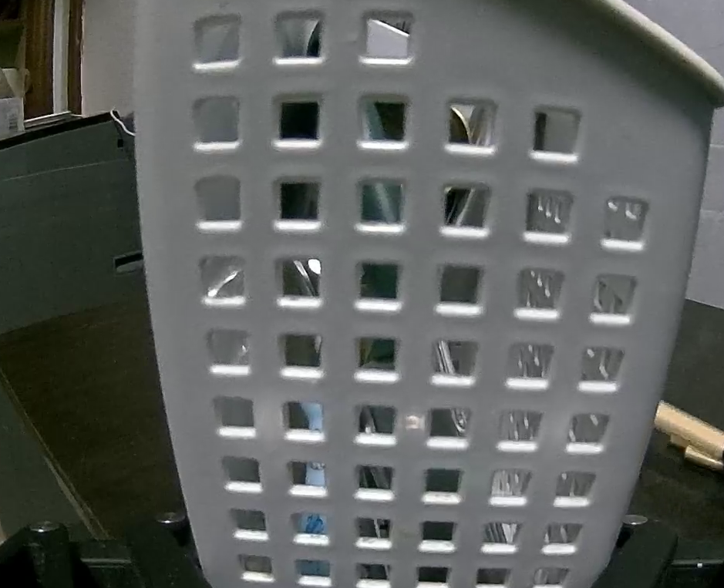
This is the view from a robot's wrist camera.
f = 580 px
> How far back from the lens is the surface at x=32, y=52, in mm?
Approximately 1491 mm.
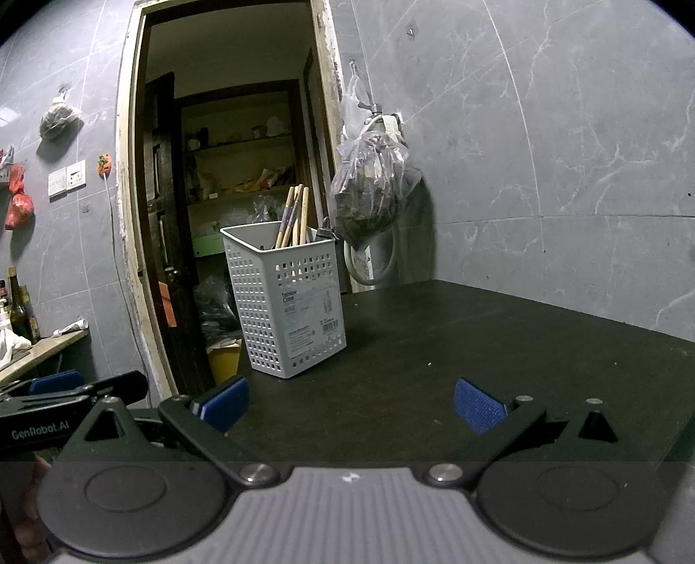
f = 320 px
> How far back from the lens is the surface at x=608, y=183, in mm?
Approximately 302 mm.
